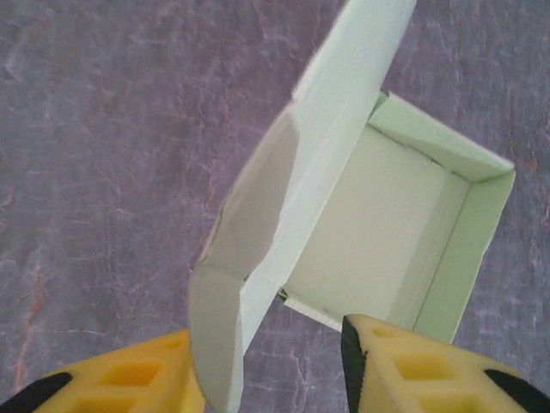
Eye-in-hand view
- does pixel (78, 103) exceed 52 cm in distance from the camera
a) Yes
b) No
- b
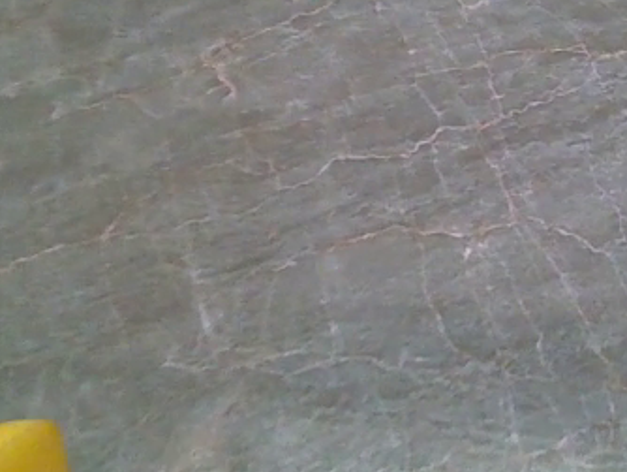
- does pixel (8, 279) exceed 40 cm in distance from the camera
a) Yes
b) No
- b
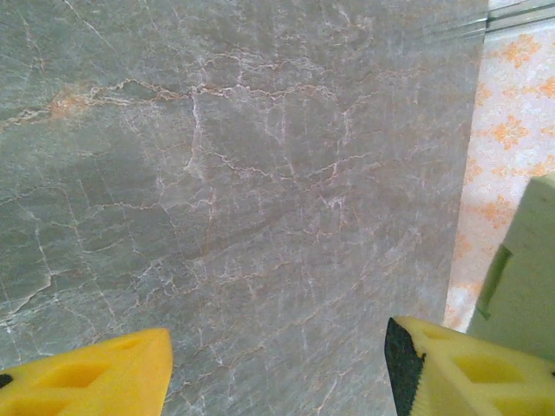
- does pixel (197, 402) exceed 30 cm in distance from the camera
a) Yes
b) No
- b
